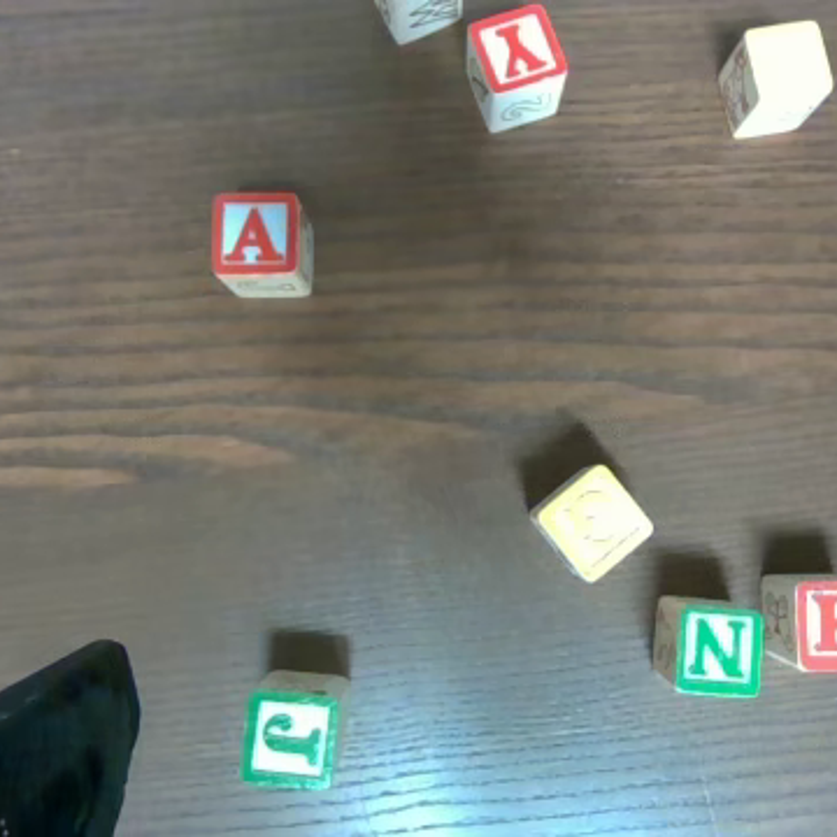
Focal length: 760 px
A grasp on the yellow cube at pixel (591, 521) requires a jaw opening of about 3.1cm.
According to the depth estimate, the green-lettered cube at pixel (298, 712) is 24.9cm from the camera.
